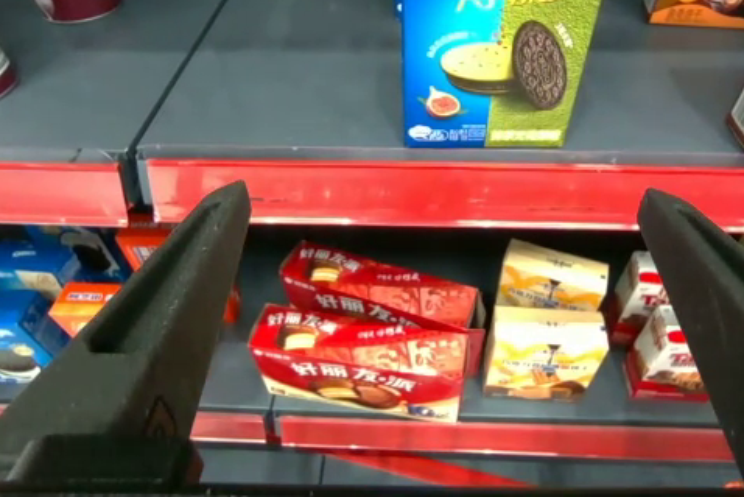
Prompt: I need the length of the red biscuit box near 346,362. Answer in inches. No need to be exact. Just the number.
Response: 9

